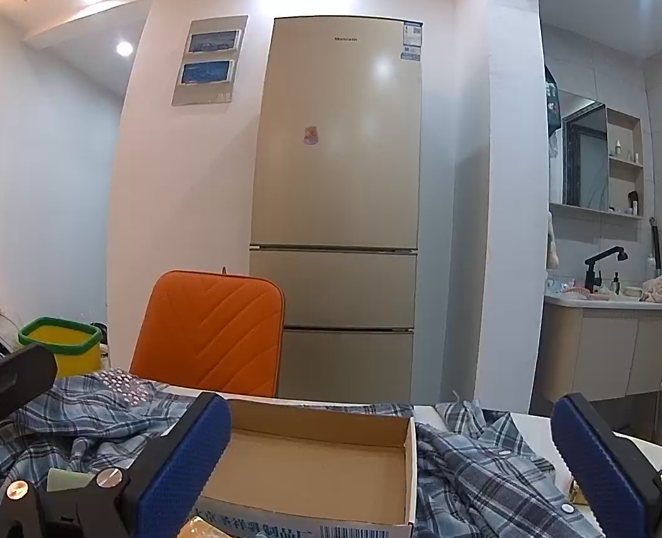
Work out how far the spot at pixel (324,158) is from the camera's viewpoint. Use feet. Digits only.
3.8

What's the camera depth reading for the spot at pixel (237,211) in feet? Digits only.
5.6

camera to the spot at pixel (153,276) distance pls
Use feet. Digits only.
5.7

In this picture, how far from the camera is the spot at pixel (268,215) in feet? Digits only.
3.9

